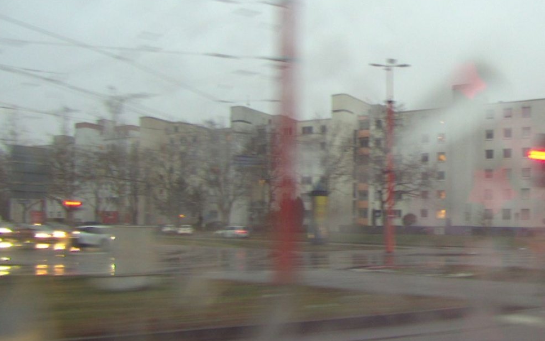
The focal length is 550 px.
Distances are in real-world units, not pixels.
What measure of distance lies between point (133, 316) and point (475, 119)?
75729 millimetres

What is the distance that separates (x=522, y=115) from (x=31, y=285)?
72.2 metres

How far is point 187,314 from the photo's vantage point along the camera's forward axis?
25.3ft

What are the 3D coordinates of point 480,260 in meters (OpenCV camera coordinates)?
(7.38, 3.04, 18.33)

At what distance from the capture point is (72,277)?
15466 millimetres

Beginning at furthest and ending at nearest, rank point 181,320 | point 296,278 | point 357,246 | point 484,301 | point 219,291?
1. point 357,246
2. point 296,278
3. point 219,291
4. point 484,301
5. point 181,320

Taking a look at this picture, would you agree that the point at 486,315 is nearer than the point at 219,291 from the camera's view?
Yes

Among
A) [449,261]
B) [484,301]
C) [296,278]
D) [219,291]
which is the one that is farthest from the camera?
[449,261]

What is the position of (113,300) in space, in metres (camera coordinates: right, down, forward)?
(-2.55, 2.06, 9.48)

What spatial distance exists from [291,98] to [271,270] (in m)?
4.04

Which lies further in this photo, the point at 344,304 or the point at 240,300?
the point at 240,300

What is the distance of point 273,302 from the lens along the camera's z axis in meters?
9.25

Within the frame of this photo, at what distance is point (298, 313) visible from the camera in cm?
761

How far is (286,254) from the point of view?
520 inches

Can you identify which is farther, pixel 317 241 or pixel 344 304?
pixel 317 241

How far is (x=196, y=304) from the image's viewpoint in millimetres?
8832

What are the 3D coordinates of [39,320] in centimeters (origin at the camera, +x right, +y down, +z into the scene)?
(-293, 187, 758)

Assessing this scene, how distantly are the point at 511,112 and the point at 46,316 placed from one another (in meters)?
75.9

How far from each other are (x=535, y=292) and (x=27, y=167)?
3451 cm

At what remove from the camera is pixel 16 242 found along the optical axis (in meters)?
37.9

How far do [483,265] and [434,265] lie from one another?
71.4 inches

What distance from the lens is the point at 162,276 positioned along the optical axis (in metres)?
16.0

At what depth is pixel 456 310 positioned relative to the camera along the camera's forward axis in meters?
8.41
